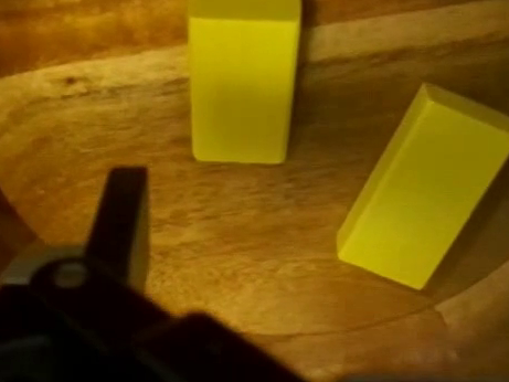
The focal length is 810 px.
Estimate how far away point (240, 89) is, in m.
0.23
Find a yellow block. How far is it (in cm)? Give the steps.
Location: (453, 139)
Edges: (378, 273), (476, 102)
Span in the image = √((476 - 378)² + (273 - 102)²) = 197 px
Actual span ≈ 6.1 cm
Depth = focal length × actual span / span in the image = 810 × 6.1 / 197 = 25.1 cm
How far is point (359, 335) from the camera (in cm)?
27.2
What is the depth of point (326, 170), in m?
0.25
